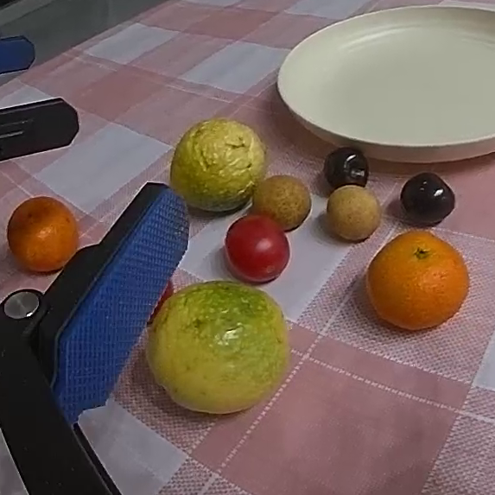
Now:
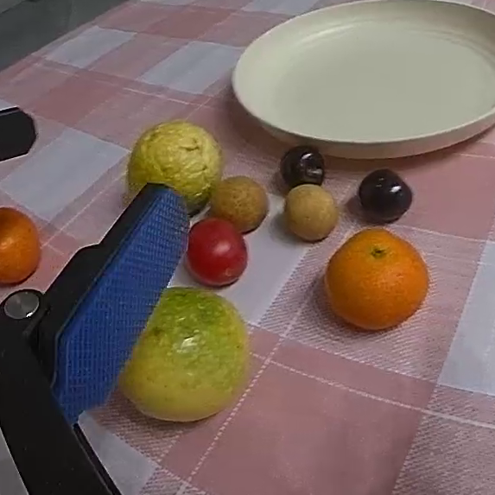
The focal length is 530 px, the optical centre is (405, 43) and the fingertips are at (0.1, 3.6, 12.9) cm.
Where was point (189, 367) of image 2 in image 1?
[230, 359]
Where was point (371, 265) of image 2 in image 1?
[413, 266]
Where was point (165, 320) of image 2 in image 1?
[207, 312]
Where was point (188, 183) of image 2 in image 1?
[232, 180]
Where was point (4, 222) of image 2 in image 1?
[42, 211]
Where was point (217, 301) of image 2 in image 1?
[259, 296]
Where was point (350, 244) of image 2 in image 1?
[392, 245]
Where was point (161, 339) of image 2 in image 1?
[202, 331]
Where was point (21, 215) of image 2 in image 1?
[59, 205]
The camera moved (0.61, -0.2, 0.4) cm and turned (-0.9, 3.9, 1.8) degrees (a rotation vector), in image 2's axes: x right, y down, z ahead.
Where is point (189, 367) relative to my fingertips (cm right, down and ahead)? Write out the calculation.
Match in image 1: (230, 359)
Lens distortion: too large to triangulate
Estimated depth: about 14.2 cm
Right of the camera: about -7.2 cm
Down from the camera: about 10.8 cm
From the fingertips = (right, down, depth) - fingertips = (-7.2, 10.8, 14.2) - (0.1, 3.6, 12.9) = (-7.3, 7.2, 1.3) cm
Would closing now pinch that exact spot? no
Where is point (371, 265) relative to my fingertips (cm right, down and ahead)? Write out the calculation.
Match in image 1: (413, 266)
Lens distortion: too large to triangulate
Estimated depth: about 19.7 cm
Right of the camera: about -1.4 cm
Down from the camera: about 8.8 cm
From the fingertips = (right, down, depth) - fingertips = (-1.4, 8.8, 19.7) - (0.1, 3.6, 12.9) = (-1.5, 5.2, 6.8) cm
Would closing now pinch that exact spot? no
